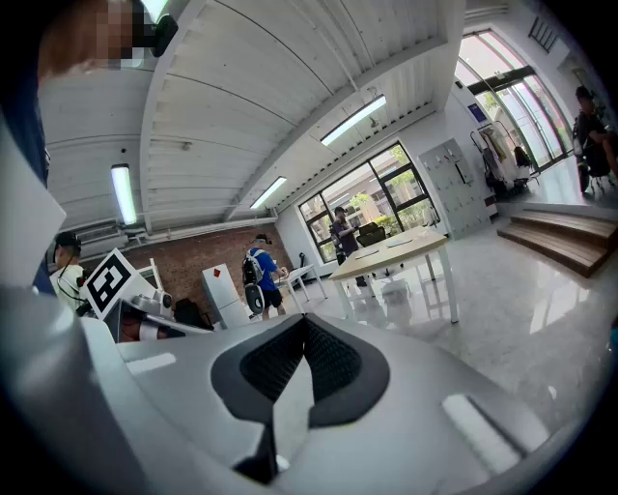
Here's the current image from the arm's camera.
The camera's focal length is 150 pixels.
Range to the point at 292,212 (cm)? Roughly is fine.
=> 470 cm.
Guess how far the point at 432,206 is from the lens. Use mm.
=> 2719 mm.
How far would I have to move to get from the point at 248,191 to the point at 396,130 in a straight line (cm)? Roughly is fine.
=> 352 cm.
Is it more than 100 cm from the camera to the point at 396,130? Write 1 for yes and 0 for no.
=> 1
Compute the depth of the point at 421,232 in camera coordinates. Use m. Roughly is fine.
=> 1.20 m.
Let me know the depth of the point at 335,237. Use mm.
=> 2569 mm.
